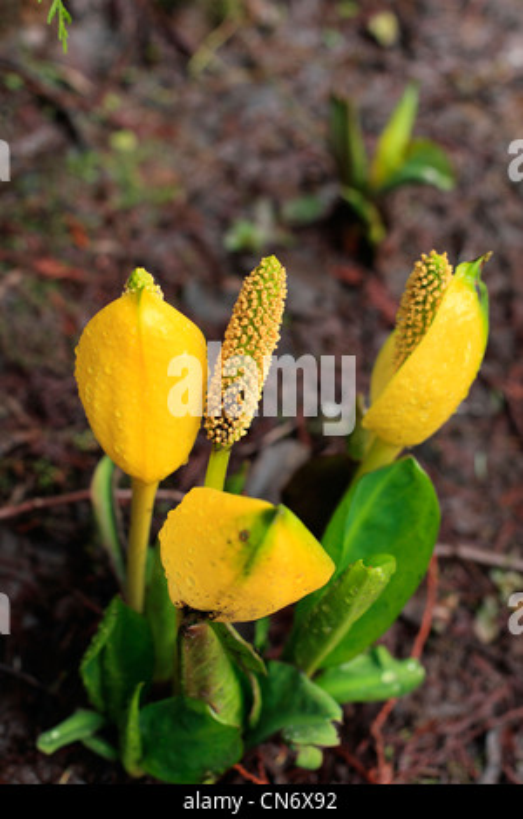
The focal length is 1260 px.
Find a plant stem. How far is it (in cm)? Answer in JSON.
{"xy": [138, 541], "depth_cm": 68.1}
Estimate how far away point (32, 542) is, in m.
0.83
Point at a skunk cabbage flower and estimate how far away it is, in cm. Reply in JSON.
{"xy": [142, 380], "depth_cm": 56.8}
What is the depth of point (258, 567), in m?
0.55
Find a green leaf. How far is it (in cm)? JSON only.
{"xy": [375, 532], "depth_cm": 69.0}
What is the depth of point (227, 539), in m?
0.55
